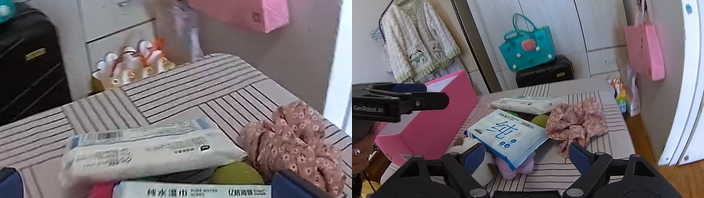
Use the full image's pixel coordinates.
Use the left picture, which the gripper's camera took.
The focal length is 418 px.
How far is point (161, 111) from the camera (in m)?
0.418
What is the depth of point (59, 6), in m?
1.129
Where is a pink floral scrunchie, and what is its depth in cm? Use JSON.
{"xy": [294, 145], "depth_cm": 28.5}
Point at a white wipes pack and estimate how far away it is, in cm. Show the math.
Location: (149, 151)
Opposite edges: (62, 163), (230, 139)
Apparent span = sqrt((230 - 62)^2 + (163 - 139)^2) = 170 px
Real span ≈ 12.9 cm
Depth = focal length * real span / apparent span = 418 * 12.9 / 170 = 31.7 cm
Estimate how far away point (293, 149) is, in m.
0.281
